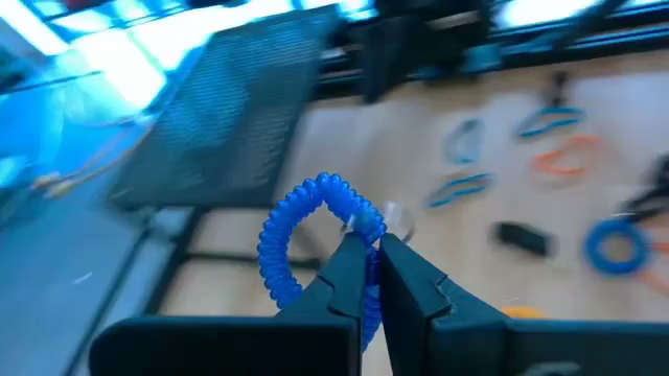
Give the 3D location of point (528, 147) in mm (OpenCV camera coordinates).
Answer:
(233, -53, 411)

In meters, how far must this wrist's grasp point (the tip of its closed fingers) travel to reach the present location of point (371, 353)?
0.272

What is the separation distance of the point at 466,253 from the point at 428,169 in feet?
0.408

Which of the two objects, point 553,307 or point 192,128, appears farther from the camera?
point 192,128

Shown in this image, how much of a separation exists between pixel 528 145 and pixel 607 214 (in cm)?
11.5

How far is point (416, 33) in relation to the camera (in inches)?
12.15

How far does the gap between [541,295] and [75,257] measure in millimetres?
2375

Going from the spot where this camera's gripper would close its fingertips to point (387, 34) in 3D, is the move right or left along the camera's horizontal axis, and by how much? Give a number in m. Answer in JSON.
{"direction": "right", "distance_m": 0.037}

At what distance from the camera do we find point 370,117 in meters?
0.532

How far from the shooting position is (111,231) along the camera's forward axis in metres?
1.977

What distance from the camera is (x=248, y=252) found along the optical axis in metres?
0.461

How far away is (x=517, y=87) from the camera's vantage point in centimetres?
46.9

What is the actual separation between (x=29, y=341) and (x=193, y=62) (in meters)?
2.010

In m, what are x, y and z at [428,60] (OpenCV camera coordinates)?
(0.088, -0.128, 0.328)

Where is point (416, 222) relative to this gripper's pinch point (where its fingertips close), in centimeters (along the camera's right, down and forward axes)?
(8.4, 1.9, 29.5)

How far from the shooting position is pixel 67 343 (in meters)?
1.593

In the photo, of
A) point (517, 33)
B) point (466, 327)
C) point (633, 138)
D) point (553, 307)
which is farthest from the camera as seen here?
point (517, 33)

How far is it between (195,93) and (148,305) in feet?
0.951

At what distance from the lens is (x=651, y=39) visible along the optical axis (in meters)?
0.425

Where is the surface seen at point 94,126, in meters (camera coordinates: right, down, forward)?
(-2.051, -0.544, 2.826)

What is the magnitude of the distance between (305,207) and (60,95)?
4.021 m

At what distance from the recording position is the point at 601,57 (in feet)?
1.478

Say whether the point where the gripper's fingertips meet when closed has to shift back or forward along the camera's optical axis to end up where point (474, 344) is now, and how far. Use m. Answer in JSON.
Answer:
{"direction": "back", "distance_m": 0.067}

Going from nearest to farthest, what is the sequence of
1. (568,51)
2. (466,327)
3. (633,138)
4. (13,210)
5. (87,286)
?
(466,327), (633,138), (568,51), (87,286), (13,210)

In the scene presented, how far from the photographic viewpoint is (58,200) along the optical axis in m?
2.357

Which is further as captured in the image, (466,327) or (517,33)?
(517,33)

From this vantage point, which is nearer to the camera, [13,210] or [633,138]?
[633,138]
